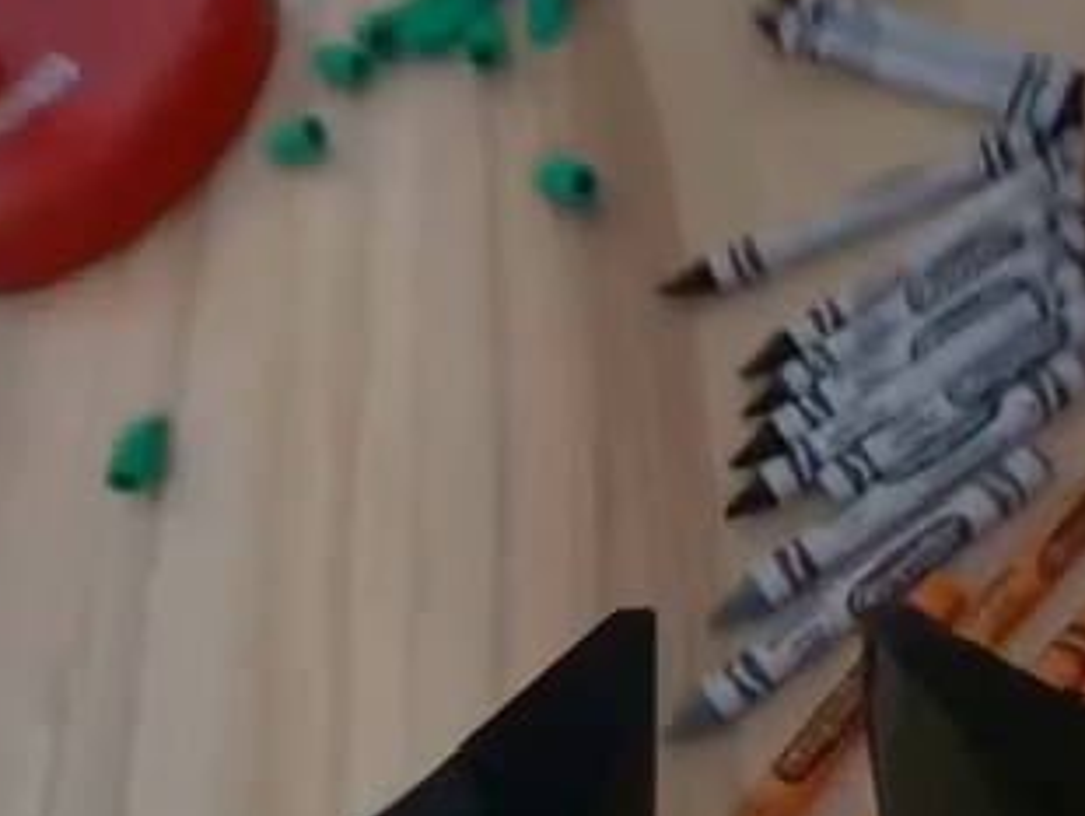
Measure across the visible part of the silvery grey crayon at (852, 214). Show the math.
Actual span: about 9.2 cm
Edge pixels: (665, 293), (1043, 135)
Span in pixels = sqrt((1043 - 665)^2 + (293 - 135)^2) = 410 px
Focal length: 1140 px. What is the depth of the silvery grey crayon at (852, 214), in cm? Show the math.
Depth = focal length * actual span / span in pixels = 1140 * 9.2 / 410 = 25.6 cm
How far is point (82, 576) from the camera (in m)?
0.29
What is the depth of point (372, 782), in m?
0.24
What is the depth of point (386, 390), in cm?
28.4
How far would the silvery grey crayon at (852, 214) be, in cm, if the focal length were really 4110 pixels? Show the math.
Depth = focal length * actual span / span in pixels = 4110 * 9.2 / 410 = 92.2 cm
